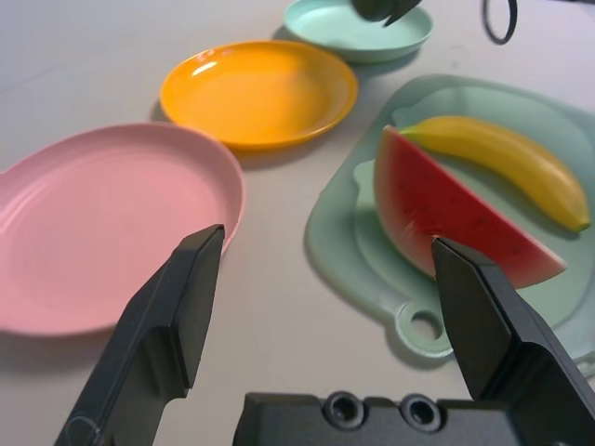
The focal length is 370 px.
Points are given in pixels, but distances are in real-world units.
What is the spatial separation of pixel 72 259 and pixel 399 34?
0.459 m

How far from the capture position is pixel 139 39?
19.70 inches

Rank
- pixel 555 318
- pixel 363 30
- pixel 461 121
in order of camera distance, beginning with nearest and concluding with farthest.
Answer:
pixel 555 318
pixel 461 121
pixel 363 30

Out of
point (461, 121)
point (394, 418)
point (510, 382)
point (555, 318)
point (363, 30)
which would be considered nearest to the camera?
point (394, 418)

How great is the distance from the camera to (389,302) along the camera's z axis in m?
0.230

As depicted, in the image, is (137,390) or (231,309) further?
(231,309)

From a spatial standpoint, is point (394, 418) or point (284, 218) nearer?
point (394, 418)

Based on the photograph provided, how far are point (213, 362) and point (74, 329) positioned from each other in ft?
0.279

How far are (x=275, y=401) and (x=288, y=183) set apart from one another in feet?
0.853

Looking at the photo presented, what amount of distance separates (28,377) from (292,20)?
47.7 cm

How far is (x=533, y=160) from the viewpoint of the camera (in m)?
0.281

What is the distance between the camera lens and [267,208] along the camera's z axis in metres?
0.294

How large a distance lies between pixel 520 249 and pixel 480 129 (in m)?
0.163

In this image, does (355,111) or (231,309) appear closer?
(231,309)

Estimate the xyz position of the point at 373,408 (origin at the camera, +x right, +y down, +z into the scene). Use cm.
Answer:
(1.3, 3.0, 6.0)

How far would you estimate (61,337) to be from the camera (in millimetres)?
232

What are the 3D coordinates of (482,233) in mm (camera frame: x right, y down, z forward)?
(98, 5, 194)

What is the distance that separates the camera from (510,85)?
400 mm

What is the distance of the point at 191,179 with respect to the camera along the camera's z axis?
30.6cm

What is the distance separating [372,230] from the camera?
10.58 inches

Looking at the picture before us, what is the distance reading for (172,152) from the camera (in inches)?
12.70

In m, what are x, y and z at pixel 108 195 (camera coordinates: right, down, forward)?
(-0.157, -0.024, 0.302)

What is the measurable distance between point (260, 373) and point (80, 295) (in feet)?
0.430
